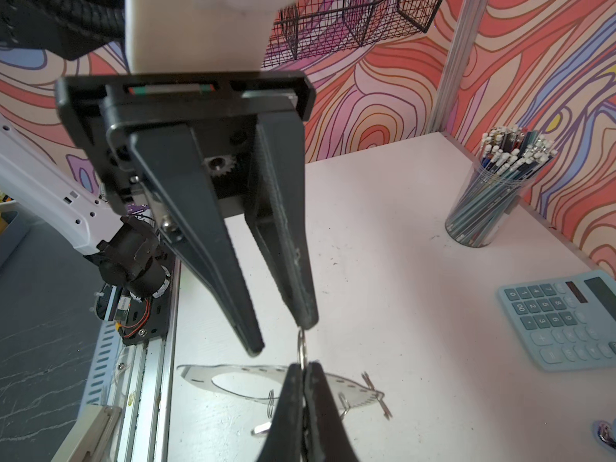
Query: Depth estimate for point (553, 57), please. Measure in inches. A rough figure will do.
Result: about 19 inches
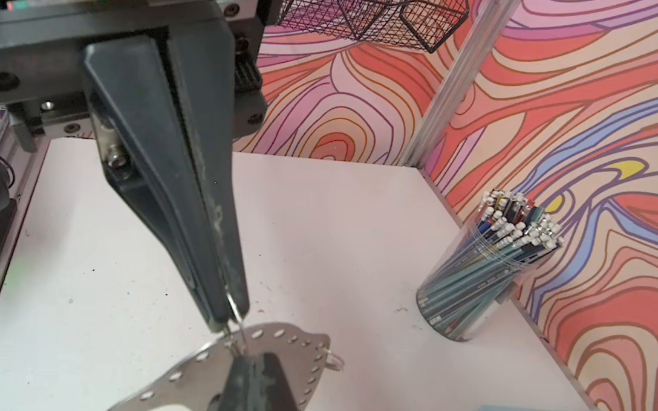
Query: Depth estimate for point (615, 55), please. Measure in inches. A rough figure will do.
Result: about 25 inches
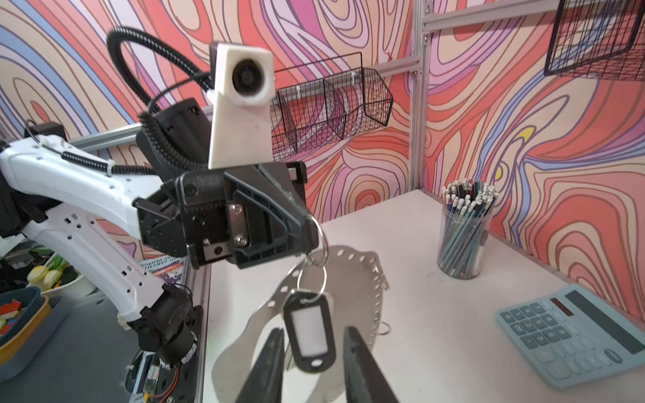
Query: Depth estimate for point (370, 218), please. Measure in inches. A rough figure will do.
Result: about 31 inches
